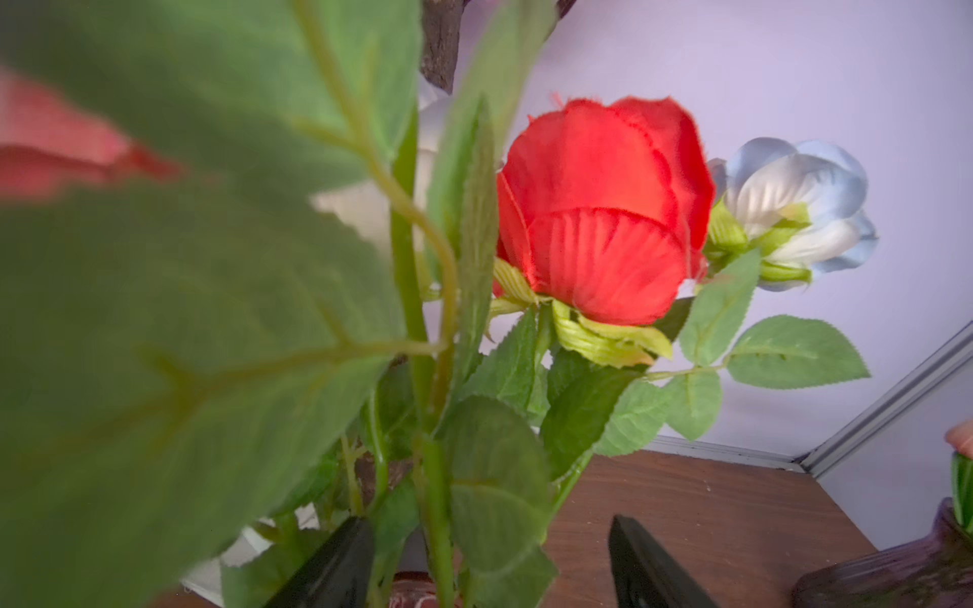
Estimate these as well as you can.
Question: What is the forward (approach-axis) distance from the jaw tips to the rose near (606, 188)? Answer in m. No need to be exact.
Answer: 0.04

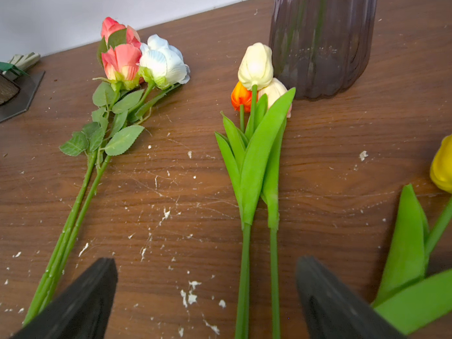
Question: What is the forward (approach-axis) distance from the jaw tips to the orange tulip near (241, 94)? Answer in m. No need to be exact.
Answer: 0.19

